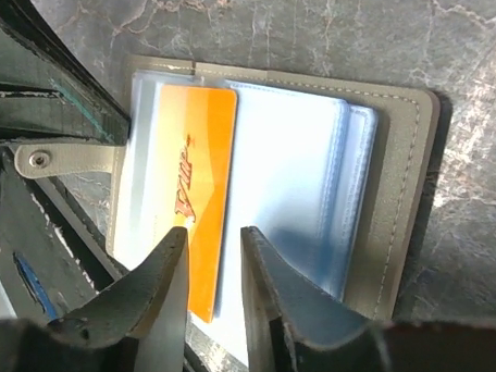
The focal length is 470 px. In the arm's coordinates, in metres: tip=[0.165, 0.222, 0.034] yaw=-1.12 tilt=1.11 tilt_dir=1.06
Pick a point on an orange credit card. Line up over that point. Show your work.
Orange credit card: pixel (196, 109)
Where the gripper would land: (270, 226)
Offset right in the picture ≈ -0.031 m
Offset up in the picture ≈ 0.043 m
Picture right, in the arm's axes = (cos(yaw), sin(yaw)) = (cos(-1.12), sin(-1.12)) = (0.436, -0.900)
Picture up, in the arm's axes = (-sin(yaw), cos(yaw)) = (0.900, 0.436)
Move = offset right · picture right + offset up · picture up = -0.031 · (0.436, -0.900) + 0.043 · (0.900, 0.436) = (0.025, 0.047) m
New position = tip + move = (0.165, 0.222) + (0.025, 0.047) = (0.190, 0.269) m
Length of the move = √(0.025² + 0.047²) = 0.053 m
Already lined up (within 0.02 m)? 0.053 ≥ 0.02, so no
